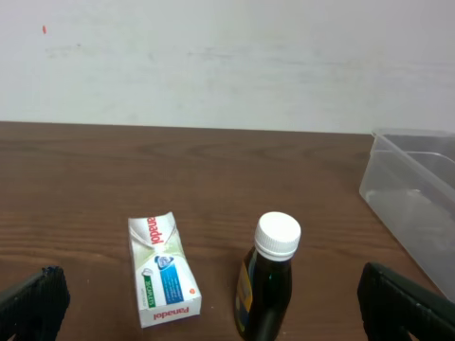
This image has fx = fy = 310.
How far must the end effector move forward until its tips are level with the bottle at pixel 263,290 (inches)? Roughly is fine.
Roughly 4 in.
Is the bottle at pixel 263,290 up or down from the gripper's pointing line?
Shift down.
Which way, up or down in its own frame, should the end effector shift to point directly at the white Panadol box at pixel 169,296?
It's down in the gripper's frame.
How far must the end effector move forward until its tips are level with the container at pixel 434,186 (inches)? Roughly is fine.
Roughly 8 in.
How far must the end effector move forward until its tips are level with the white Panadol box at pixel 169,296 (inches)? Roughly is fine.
Roughly 4 in.
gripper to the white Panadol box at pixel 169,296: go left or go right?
From what I can see, left.
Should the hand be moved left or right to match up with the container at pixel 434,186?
Looks like right.
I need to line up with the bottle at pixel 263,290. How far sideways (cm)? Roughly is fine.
About 4 cm right.
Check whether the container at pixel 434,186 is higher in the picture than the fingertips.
Yes.
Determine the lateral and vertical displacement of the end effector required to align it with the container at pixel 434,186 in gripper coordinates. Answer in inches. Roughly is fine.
Move 9 in right and 3 in down.
